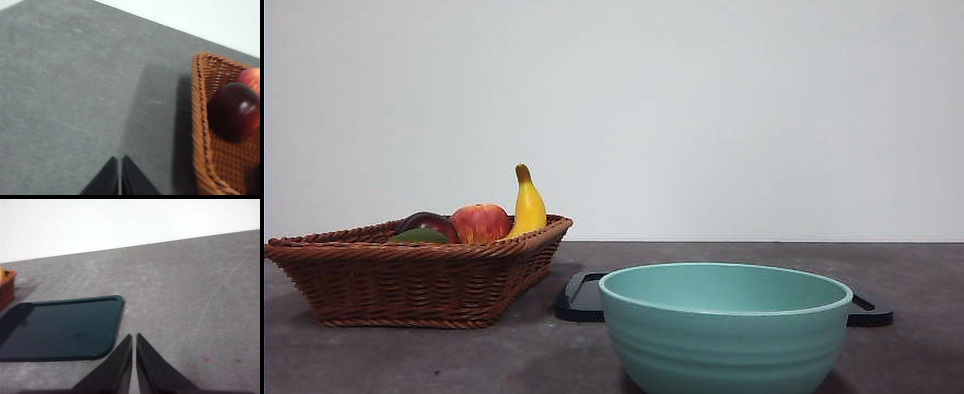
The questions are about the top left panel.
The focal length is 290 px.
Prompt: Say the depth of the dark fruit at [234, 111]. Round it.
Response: 13 inches

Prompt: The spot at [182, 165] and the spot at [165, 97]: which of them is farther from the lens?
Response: the spot at [165, 97]

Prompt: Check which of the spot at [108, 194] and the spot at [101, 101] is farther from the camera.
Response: the spot at [101, 101]

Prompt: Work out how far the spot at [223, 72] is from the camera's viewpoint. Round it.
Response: 18 inches

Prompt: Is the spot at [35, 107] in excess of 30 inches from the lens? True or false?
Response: false

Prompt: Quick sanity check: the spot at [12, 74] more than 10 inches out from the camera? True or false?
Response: true

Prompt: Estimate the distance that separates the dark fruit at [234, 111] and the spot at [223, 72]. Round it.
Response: 5 inches

